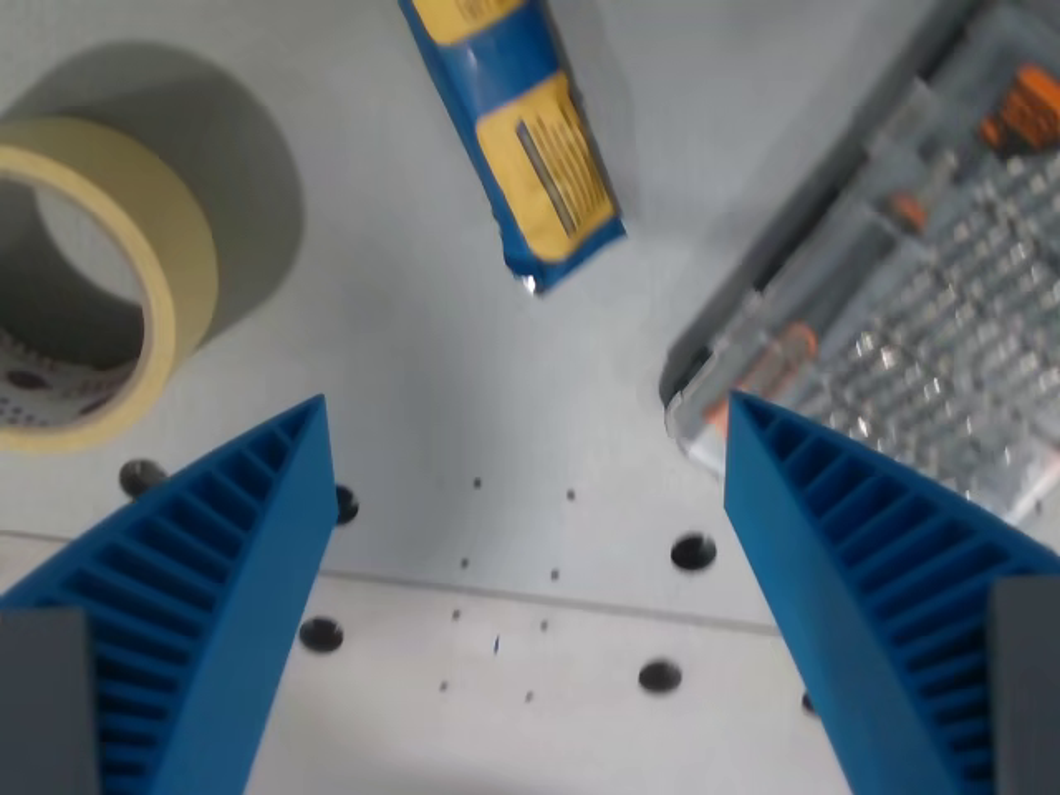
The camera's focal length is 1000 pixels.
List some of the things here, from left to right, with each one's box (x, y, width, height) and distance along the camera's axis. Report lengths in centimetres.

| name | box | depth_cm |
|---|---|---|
| masking tape roll | [0, 118, 219, 334] | 30.0 |
| blue and yellow packet | [399, 0, 225, 293] | 28.8 |
| clear plastic case | [667, 8, 393, 514] | 33.4 |

